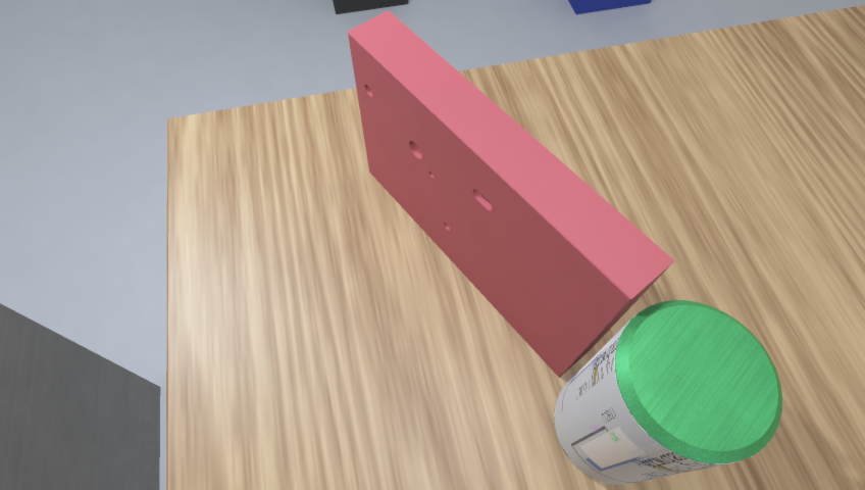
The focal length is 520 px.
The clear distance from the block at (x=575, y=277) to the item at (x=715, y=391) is 0.005 m.
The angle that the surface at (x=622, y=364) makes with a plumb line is 45°.
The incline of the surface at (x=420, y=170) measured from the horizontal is 90°.
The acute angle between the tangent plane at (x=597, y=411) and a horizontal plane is 90°.
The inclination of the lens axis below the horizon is 62°.
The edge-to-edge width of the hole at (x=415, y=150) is 0.012 m.
